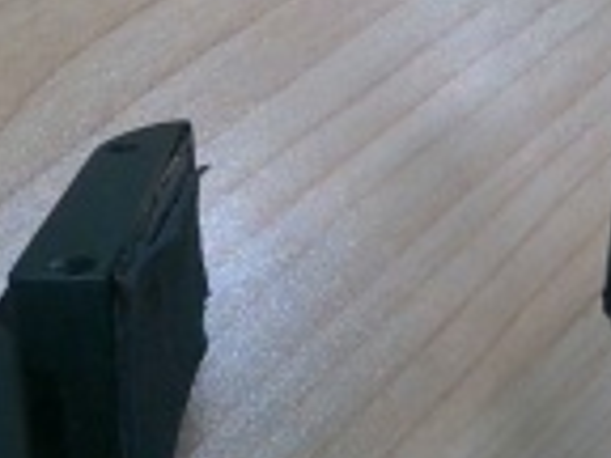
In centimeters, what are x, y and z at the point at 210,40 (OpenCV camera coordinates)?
(-1.4, -2.8, 13.9)

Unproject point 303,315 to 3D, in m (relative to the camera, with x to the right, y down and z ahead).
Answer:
(0.000, 0.012, 0.124)

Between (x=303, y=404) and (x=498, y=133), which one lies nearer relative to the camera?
(x=303, y=404)

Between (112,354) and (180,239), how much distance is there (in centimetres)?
2.1

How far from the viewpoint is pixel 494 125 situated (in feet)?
0.464

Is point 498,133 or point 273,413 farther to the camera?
point 498,133

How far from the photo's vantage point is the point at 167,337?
0.295 ft

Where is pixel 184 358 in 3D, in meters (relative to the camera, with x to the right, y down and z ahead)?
(-0.013, 0.014, 0.099)

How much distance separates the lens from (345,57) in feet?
0.466

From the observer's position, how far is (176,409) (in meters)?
0.093

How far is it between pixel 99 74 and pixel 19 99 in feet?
0.038

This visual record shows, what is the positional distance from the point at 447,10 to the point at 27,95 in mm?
67

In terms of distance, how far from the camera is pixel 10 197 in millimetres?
124

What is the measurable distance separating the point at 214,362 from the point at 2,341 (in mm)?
48

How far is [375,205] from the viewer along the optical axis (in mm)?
132

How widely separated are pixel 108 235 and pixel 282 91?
0.205 ft

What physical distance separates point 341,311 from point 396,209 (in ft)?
0.058

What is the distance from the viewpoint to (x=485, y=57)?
14.6 centimetres

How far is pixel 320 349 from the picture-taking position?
0.402 feet

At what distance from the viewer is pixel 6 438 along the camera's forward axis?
64mm
